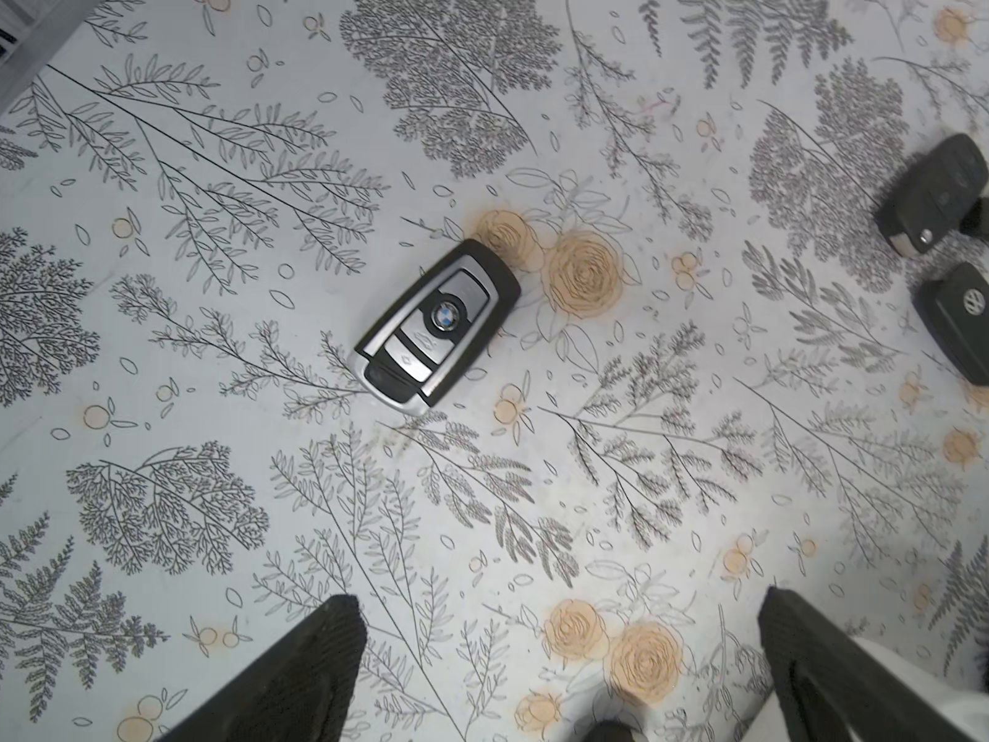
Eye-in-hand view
If the VW key near (972, 325) slides right in the image, does the sideways gap between it and the BMW key fob near (438, 325) get smaller? -> No.
If I poke the VW key near (972, 325) on its left side, will it slide toward the centre of the photo? -> No.
